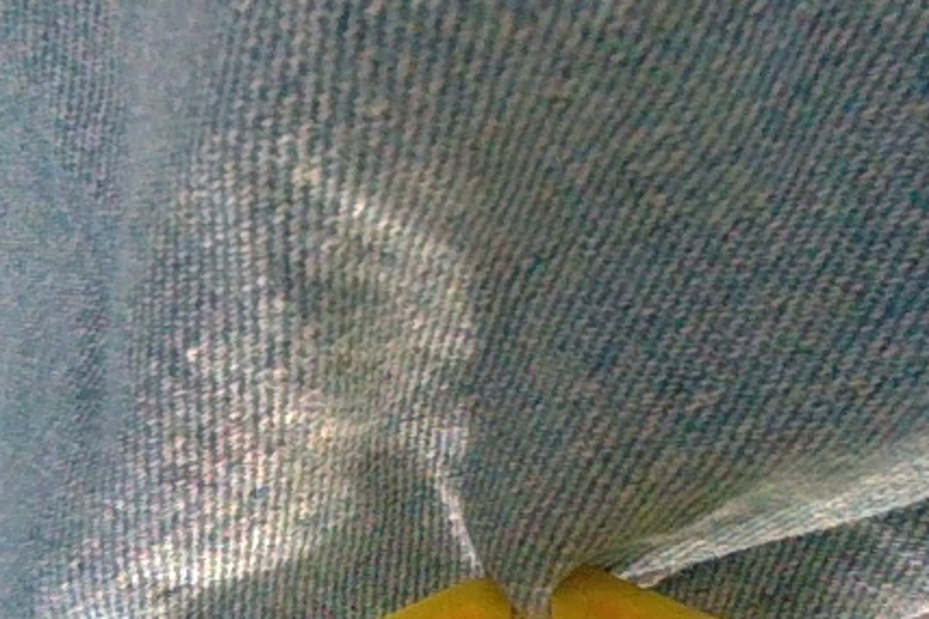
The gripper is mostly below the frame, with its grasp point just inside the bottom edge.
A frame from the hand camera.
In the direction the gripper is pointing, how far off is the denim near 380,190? ~0.4 in.
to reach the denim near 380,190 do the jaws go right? No.
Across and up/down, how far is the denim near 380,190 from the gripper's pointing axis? 0.6 in left, 1.8 in up.
